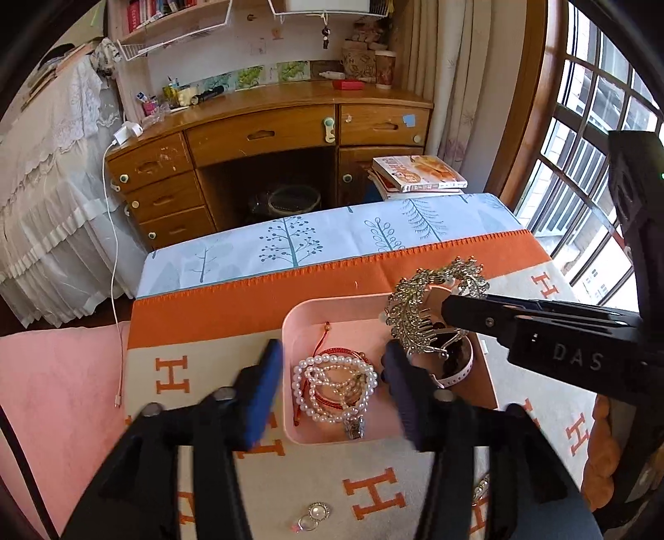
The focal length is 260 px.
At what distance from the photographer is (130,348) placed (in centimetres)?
24.2

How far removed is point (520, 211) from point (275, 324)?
0.98 m

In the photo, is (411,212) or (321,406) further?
(411,212)

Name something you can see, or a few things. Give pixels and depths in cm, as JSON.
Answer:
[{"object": "pink tray", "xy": [291, 332], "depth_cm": 23.5}]

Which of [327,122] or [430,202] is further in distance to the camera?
[327,122]

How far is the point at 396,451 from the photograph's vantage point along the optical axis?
0.19 meters

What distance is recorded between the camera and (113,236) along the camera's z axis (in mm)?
740

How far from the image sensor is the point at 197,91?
2.657 ft

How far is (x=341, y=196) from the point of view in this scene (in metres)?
0.95

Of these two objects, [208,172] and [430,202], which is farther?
[208,172]

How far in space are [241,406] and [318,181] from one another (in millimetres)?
1205

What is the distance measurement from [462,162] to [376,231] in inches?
29.84

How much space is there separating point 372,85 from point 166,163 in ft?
2.80

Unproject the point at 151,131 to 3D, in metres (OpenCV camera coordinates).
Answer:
(-0.622, -0.521, 0.607)

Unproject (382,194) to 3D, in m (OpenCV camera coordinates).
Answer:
(0.148, -0.251, 0.691)

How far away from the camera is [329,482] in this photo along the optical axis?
173 millimetres

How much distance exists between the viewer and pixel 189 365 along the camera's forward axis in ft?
0.78

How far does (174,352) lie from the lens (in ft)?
0.80
